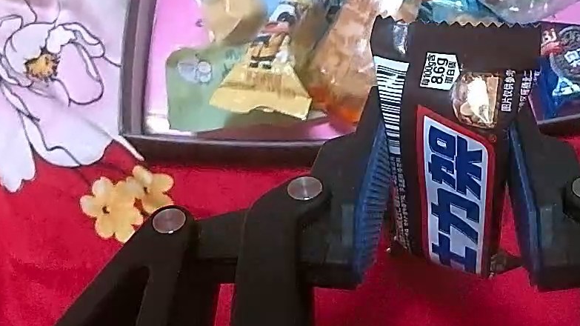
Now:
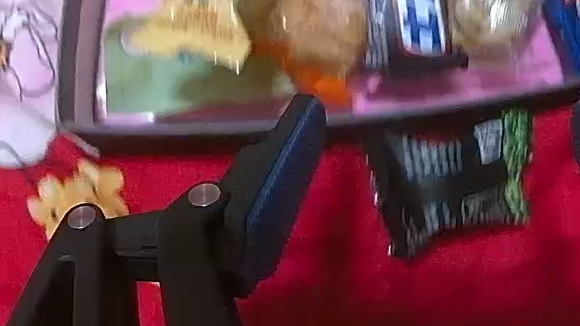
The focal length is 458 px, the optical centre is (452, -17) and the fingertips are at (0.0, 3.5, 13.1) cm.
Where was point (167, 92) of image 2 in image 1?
[217, 115]
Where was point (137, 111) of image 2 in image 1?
[192, 128]
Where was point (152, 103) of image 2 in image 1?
[205, 123]
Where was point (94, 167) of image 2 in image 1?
[147, 172]
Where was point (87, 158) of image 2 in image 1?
[140, 164]
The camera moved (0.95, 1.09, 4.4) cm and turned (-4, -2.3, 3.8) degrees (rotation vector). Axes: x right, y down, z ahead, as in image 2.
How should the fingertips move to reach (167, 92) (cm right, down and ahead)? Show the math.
Same point in image 1: (217, 115)
Lens distortion: too large to triangulate
Estimated depth ≈ 13.0 cm
Right of the camera ≈ -9.7 cm
Down from the camera ≈ 3.7 cm
From the fingertips = (right, down, depth) − fingertips = (-9.7, 3.7, 13.0) − (0.0, 3.5, 13.1) = (-9.7, 0.2, -0.1) cm
Between the fingers? no
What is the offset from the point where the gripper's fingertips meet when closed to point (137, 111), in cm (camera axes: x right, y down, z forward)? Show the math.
Same point in image 1: (192, 128)
Lens distortion: too large to triangulate
Estimated depth ≈ 11.9 cm
Right of the camera ≈ -10.3 cm
Down from the camera ≈ 4.2 cm
From the fingertips = (right, down, depth) − fingertips = (-10.3, 4.2, 11.9) − (0.0, 3.5, 13.1) = (-10.3, 0.7, -1.2) cm
Between the fingers? no
